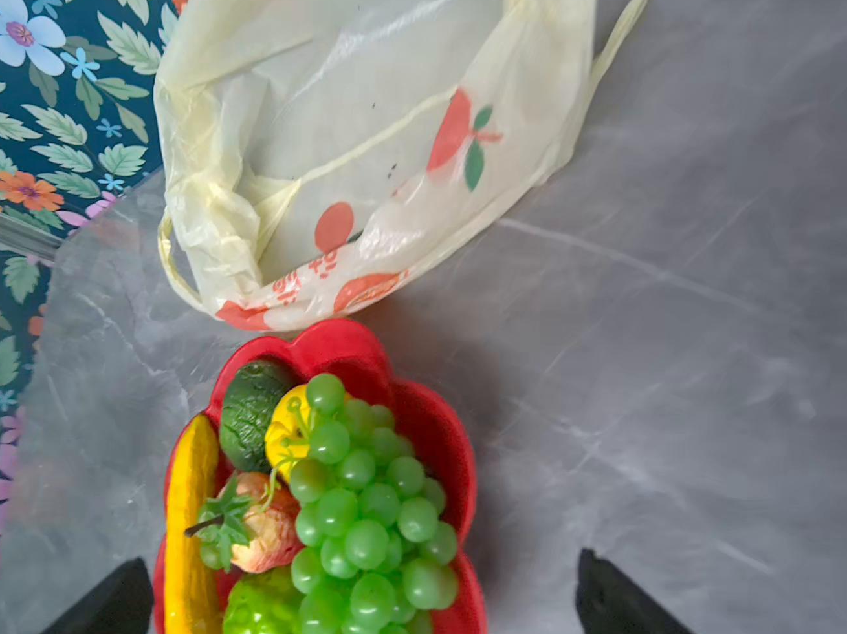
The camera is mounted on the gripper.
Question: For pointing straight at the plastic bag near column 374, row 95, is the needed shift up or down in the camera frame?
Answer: up

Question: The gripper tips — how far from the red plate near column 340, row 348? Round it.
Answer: 19cm

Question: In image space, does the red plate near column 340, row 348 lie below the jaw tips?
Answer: no

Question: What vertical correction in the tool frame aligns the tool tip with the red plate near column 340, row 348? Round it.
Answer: 5cm down

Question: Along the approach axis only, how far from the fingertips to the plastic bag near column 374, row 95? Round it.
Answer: 38cm

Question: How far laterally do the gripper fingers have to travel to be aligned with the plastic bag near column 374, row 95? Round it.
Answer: 2cm to the right

